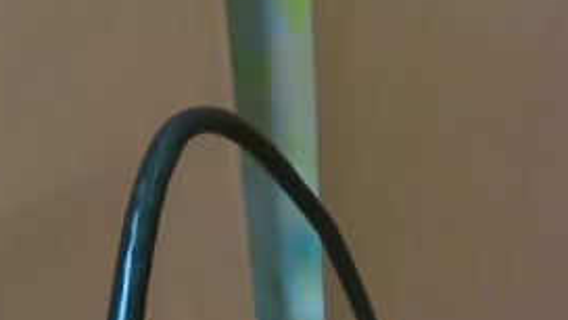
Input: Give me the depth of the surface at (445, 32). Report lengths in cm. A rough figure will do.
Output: 39
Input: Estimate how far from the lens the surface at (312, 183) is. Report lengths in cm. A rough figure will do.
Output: 53
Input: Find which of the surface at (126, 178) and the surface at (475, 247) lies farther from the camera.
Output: surface at (475, 247)
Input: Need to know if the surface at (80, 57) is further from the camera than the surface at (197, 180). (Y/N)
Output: N
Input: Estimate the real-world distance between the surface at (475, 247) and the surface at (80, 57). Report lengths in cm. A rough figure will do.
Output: 27
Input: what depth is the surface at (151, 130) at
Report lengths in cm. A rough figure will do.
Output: 39
